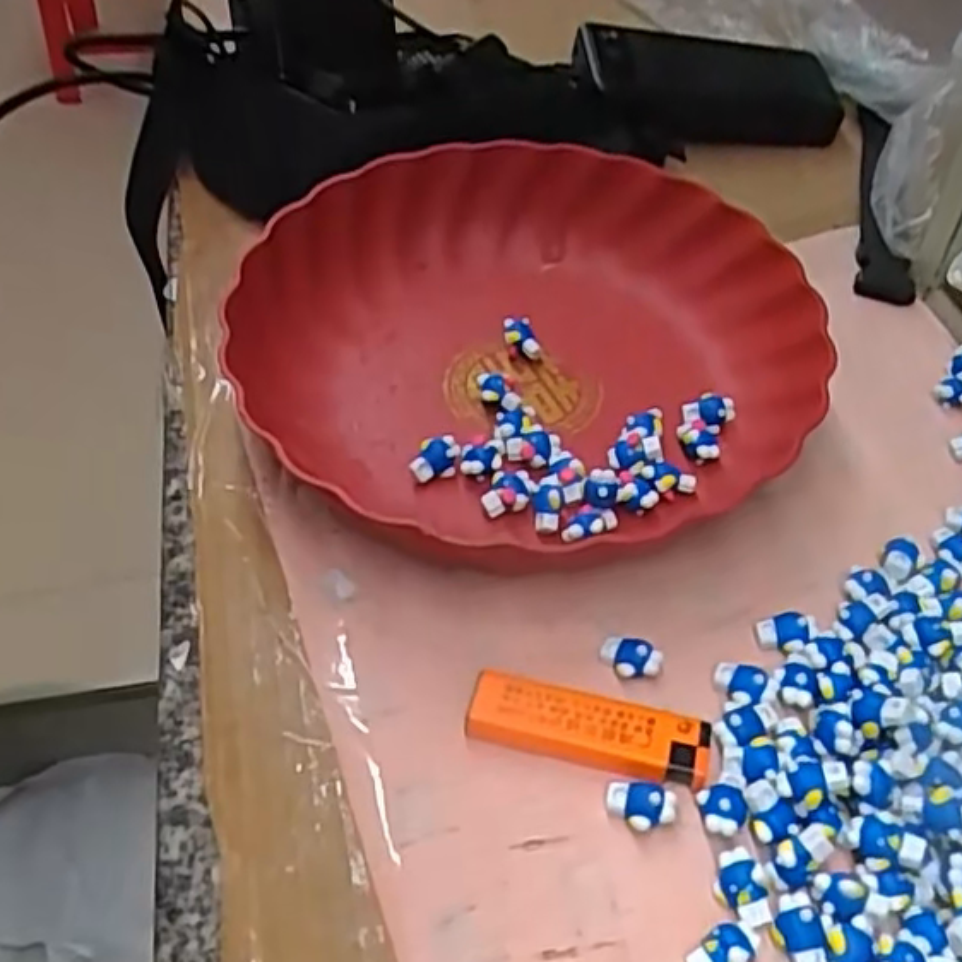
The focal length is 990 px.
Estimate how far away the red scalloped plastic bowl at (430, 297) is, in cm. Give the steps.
Edges: (220, 353), (836, 353)
Physical size ≈ 27.0 cm
Size in pixels = 836 − 220 = 616 px
Depth = focal length × physical size / size in pixels = 990 × 27.0 / 616 = 43.4 cm
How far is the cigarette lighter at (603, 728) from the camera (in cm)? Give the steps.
Edges: (470, 698), (712, 757)
Physical size ≈ 8.3 cm
Size in pixels = √((712 − 470)² + (757 − 698)²) = 249 px
Depth = focal length × physical size / size in pixels = 990 × 8.3 / 249 = 33.0 cm
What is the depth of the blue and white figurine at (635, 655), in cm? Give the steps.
Edges: (599, 656), (663, 657)
Physical size ≈ 2.3 cm
Size in pixels = √((663 − 599)² + (657 − 656)²) = 64 px
Depth = focal length × physical size / size in pixels = 990 × 2.3 / 64 = 35.6 cm
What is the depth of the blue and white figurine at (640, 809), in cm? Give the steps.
Edges: (605, 806), (675, 806)
Physical size ≈ 2.2 cm
Size in pixels = 675 − 605 = 70 px
Depth = focal length × physical size / size in pixels = 990 × 2.2 / 70 = 31.1 cm
